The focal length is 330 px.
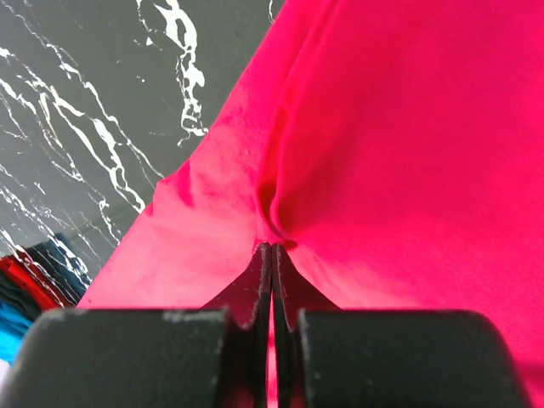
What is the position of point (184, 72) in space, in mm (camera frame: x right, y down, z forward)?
(-44, -65, 160)

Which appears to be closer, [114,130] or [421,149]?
[421,149]

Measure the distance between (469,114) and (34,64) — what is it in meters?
0.263

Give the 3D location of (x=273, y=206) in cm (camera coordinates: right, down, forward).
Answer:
(-0.1, 0.0, 14.6)

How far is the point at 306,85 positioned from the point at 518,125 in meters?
0.067

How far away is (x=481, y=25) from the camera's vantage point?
0.294 feet

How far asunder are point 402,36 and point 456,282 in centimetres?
9.3

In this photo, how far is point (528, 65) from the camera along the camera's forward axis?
0.089 metres

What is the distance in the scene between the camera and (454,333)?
0.033m

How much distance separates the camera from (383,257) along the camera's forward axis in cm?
13.9

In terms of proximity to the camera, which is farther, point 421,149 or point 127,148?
point 127,148

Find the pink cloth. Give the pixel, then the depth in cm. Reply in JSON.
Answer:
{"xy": [357, 153], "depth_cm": 12.3}

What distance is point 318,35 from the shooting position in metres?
0.110

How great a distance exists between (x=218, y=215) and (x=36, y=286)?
0.506 metres

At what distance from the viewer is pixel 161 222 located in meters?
0.204

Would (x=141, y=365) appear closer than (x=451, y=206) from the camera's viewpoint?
Yes

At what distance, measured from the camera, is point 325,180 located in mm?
133

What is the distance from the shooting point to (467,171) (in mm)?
110
